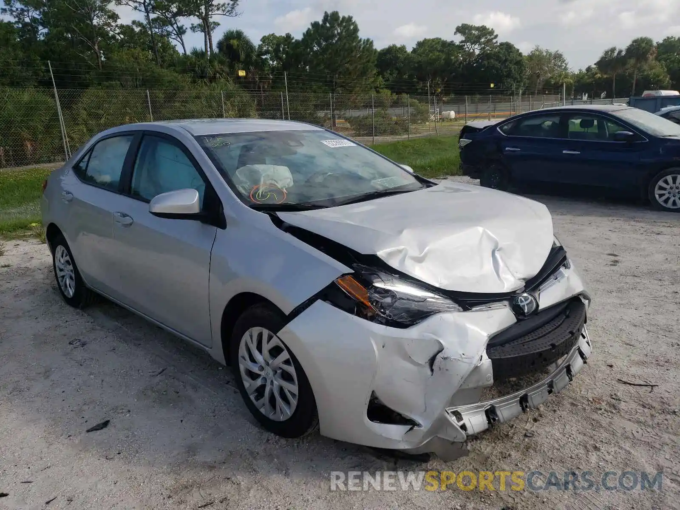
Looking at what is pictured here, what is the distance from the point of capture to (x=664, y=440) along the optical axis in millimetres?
2770

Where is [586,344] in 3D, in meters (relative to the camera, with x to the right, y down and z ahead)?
(1.35, 0.49, 3.11)

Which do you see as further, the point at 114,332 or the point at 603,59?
the point at 603,59

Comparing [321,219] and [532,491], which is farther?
[321,219]

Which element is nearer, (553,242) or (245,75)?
(553,242)

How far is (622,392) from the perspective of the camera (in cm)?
323

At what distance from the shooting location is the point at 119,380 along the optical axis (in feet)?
12.2

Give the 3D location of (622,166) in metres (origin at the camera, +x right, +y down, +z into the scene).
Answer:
(4.15, -1.30, 8.34)

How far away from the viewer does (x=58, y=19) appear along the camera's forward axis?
36875mm

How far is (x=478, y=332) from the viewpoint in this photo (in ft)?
8.10

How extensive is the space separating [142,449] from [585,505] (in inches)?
83.6

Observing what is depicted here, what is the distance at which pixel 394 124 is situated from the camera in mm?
25109

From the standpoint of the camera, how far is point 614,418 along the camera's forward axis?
2979 mm

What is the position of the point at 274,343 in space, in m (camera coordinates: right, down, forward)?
(-0.32, 0.43, 2.80)

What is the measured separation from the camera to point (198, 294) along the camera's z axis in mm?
3279

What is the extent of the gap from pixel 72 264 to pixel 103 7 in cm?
3916

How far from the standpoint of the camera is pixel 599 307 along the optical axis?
4578mm

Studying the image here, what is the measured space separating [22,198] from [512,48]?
7625 cm

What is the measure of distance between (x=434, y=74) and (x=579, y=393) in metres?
73.7

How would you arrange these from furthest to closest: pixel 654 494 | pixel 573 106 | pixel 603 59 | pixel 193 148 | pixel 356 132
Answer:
pixel 603 59 > pixel 356 132 > pixel 573 106 > pixel 193 148 > pixel 654 494

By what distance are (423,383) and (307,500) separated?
0.74 m

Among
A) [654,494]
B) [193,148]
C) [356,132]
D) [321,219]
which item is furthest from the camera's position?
[356,132]

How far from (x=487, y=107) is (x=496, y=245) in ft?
114
